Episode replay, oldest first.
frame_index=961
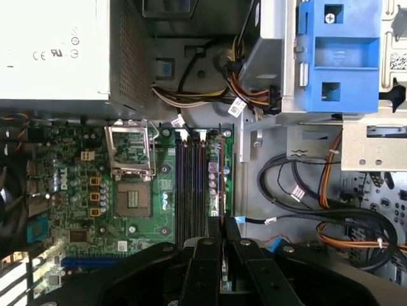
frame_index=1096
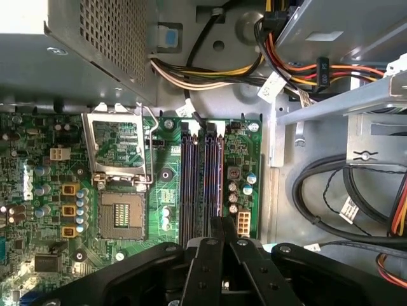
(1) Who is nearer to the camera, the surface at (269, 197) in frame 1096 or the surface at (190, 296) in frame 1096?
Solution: The surface at (190, 296) in frame 1096
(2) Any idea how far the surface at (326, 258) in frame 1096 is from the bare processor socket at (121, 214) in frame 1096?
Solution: 17.0 cm
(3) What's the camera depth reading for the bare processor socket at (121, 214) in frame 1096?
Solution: 21.9 cm
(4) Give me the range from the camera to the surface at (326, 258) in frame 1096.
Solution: 10.0 cm
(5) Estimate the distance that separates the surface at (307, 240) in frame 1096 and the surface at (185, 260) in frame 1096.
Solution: 16.3 cm
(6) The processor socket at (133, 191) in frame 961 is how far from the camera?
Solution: 30.1 cm
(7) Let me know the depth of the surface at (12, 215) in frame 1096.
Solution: 21.2 cm
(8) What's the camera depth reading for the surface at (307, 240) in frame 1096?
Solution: 23.0 cm
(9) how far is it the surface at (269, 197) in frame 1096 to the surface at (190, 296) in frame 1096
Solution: 16.9 cm
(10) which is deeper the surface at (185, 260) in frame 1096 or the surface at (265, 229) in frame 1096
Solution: The surface at (265, 229) in frame 1096
